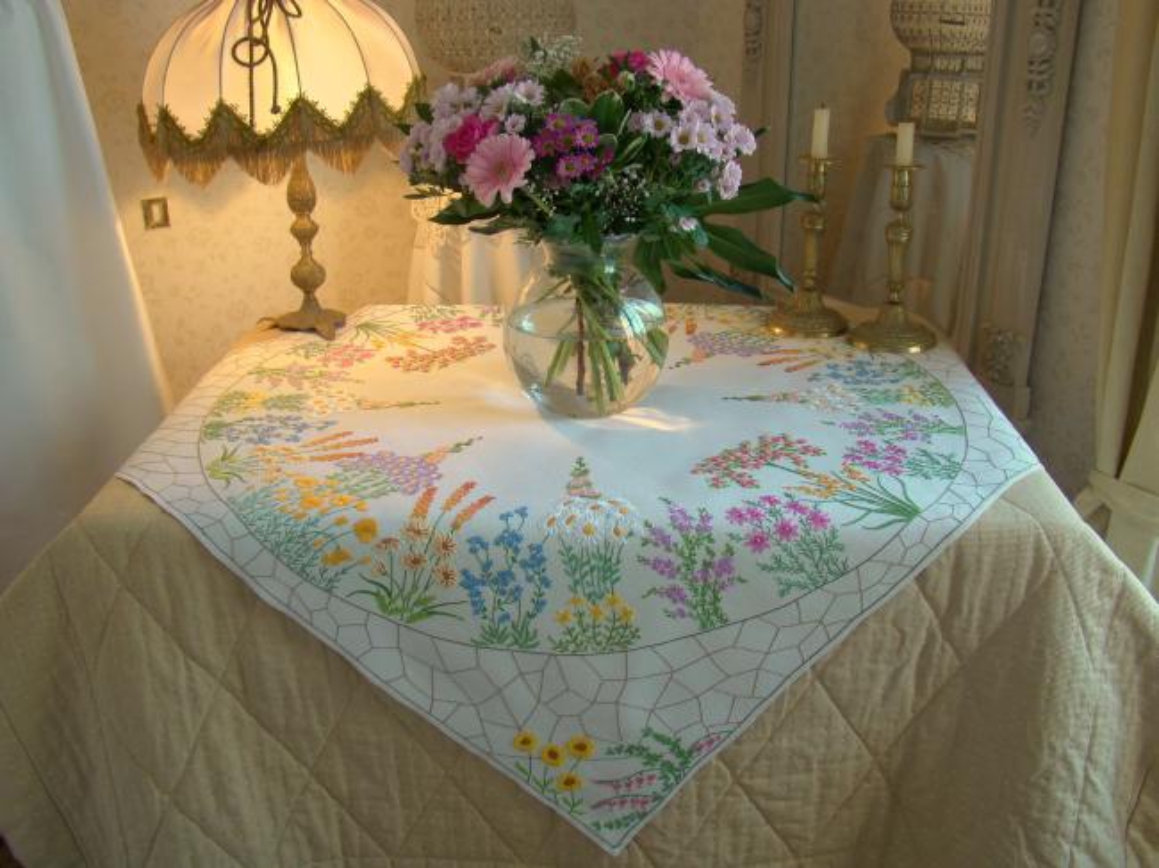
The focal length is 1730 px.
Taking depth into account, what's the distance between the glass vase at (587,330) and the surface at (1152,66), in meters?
Around 0.759 m, point to point.
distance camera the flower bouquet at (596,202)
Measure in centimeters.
205.1 cm or so.
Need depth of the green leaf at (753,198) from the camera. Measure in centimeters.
Around 221.4 cm.
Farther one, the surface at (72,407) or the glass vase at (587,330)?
The surface at (72,407).
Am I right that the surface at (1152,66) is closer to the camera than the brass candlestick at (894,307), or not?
yes
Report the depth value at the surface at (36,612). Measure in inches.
It's about 78.6 in away.
